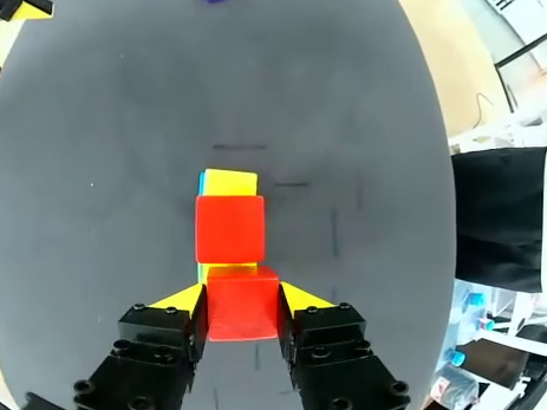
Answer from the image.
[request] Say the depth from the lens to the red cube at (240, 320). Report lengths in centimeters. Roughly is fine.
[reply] About 9 centimeters.
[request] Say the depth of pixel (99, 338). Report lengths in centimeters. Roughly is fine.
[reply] About 18 centimeters.
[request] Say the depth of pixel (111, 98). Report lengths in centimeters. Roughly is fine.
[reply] About 20 centimeters.
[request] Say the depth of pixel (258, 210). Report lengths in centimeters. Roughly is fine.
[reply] About 11 centimeters.
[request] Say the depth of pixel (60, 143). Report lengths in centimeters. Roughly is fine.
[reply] About 19 centimeters.
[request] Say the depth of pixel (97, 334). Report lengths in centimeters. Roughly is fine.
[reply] About 18 centimeters.
